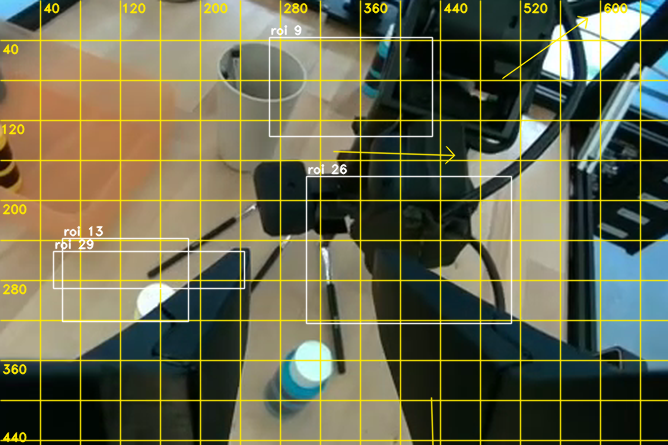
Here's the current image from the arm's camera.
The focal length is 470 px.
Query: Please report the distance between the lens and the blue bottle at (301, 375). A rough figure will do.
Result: 308 millimeters
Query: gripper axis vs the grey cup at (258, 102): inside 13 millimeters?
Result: no
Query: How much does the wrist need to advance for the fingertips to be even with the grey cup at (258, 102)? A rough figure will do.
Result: 328 millimeters
